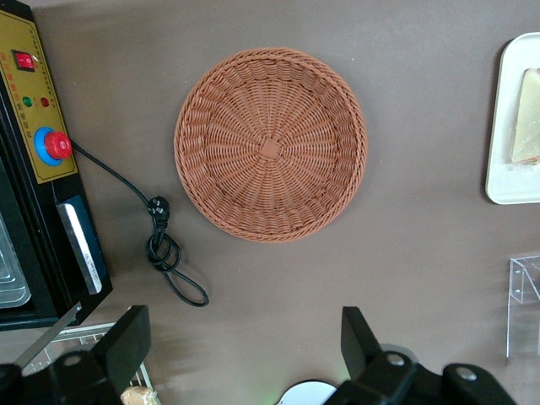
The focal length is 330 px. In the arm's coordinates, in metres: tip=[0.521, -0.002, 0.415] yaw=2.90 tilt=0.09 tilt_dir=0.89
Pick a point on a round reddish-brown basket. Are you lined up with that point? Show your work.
Round reddish-brown basket: at (271, 144)
Where the gripper would land: (272, 179)
Error right in the picture ≈ -0.002 m
Error up in the picture ≈ 0.057 m
Picture right, in the arm's axes = (cos(yaw), sin(yaw)) = (cos(2.90), sin(2.90)) = (-0.971, 0.239)
Picture up, in the arm's axes = (-sin(yaw), cos(yaw)) = (-0.239, -0.971)
Move = error right × picture right + error up × picture up = -0.002 × (-0.971, 0.239) + 0.057 × (-0.239, -0.971) = (-0.012, -0.056) m
New position = tip + move = (0.521, -0.002) + (-0.012, -0.056) = (0.509, -0.058) m
Distance to move = √((-0.012)² + (-0.056)²) = 0.057 m
Lined up (within 0.02 m)? 0.057 ≥ 0.02, so no
